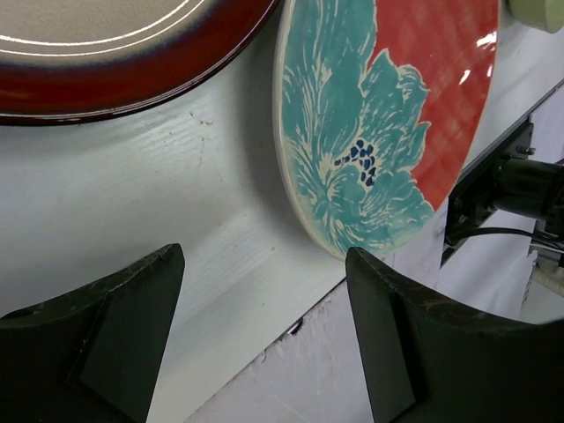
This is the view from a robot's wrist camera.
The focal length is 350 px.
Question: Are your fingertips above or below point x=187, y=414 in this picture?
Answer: above

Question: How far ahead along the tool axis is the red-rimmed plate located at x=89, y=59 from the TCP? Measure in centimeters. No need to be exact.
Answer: 3 centimeters

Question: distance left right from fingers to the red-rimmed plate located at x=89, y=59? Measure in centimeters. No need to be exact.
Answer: 6 centimeters left

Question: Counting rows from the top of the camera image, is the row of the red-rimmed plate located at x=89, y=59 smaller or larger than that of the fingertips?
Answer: smaller

